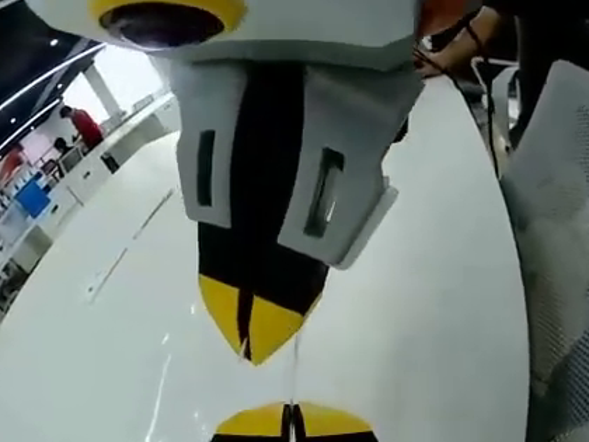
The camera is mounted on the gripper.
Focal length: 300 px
- How much farther from the camera is the surface at 89,157 than the white table at 420,278?
A: 206.9 cm
B: 46.2 cm
C: 437.9 cm
D: 97.7 cm
- A
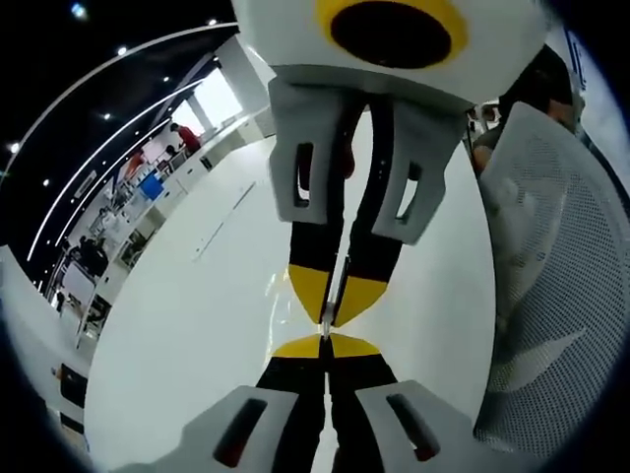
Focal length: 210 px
- How much farther from the camera is the round white table at 187,326 than the surface at 461,304?
A: 13.3 cm
B: 7.3 cm
- A
